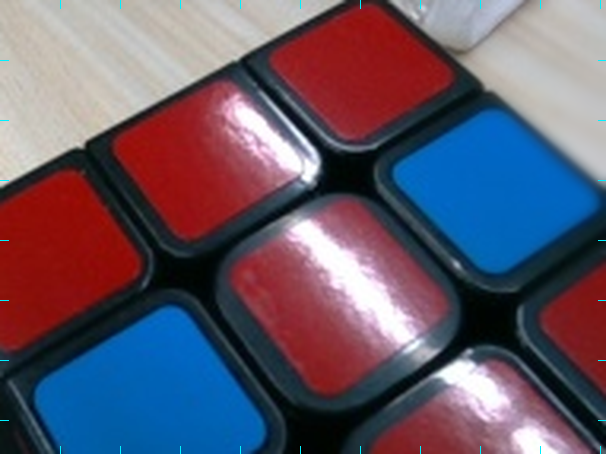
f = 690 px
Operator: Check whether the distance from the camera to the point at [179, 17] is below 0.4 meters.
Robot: yes
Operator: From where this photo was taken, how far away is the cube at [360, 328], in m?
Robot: approx. 0.06 meters
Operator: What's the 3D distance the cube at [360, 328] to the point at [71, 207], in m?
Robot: approx. 0.03 meters
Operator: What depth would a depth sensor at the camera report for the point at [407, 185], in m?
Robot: approx. 0.07 meters
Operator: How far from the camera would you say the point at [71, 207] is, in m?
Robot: approx. 0.07 meters
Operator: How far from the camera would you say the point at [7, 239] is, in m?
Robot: approx. 0.07 meters
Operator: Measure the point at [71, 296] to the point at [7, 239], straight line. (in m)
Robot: approx. 0.01 meters
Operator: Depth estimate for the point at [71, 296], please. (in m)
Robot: approx. 0.06 meters
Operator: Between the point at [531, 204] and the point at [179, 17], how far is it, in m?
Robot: approx. 0.12 meters
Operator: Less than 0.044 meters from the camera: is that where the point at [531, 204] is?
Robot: no
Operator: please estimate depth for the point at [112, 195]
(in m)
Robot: approx. 0.07 meters
